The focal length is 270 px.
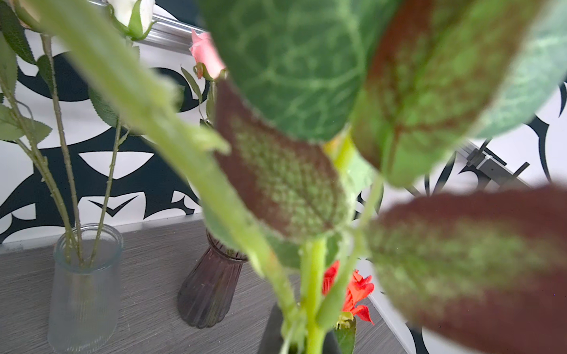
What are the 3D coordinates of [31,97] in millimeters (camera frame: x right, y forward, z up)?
(-356, 389, 106)

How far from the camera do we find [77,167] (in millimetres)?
489

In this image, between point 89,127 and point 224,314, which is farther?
point 224,314

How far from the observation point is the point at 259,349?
0.072 meters

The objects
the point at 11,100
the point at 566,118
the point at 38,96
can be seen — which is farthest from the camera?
the point at 566,118

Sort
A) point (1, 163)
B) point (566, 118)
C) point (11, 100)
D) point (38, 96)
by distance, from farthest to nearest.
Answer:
point (566, 118)
point (1, 163)
point (38, 96)
point (11, 100)

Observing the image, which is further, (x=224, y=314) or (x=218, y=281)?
(x=224, y=314)

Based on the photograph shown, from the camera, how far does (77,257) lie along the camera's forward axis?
339mm

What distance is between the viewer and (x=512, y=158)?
0.544 metres

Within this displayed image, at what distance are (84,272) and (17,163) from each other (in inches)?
9.20

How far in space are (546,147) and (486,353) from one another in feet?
2.177

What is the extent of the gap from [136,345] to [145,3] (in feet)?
1.583

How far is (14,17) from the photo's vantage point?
251 millimetres

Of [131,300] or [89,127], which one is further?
[131,300]

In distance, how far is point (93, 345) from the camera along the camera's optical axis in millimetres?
427

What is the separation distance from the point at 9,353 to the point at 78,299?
0.141 meters

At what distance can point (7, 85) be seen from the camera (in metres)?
0.260

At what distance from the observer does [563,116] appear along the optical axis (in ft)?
1.583

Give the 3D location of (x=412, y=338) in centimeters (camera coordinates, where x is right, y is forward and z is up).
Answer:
(36.1, 72.9, -41.8)

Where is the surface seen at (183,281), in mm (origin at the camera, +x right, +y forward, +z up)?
(-192, 526, -189)

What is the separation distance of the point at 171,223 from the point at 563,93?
2.885ft

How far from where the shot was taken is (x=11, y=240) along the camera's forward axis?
0.505 metres

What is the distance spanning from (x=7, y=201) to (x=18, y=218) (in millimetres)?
43
